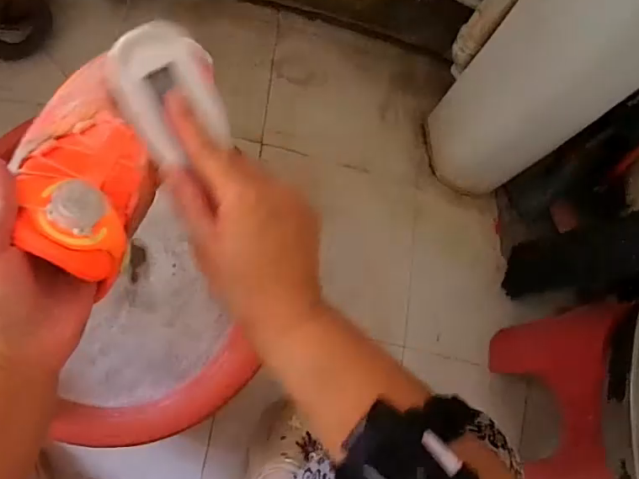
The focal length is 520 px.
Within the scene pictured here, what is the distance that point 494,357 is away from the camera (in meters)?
0.950

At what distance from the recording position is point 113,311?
656mm

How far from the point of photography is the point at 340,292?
0.878 meters

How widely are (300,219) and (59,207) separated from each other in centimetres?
13.6

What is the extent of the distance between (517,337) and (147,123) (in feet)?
2.945

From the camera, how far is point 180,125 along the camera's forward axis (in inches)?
11.55

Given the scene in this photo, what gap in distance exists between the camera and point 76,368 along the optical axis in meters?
0.597

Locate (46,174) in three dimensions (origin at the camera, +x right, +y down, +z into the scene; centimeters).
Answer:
(-14.4, -4.0, 25.3)

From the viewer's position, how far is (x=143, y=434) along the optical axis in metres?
0.586

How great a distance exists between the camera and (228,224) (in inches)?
11.19

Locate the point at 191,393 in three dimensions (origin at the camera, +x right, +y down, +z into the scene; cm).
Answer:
(-16.7, 20.4, 65.2)

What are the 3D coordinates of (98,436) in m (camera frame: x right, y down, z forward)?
(-0.262, 0.239, 0.555)

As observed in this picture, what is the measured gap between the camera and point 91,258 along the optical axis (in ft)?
0.801

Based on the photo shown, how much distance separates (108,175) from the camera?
277mm
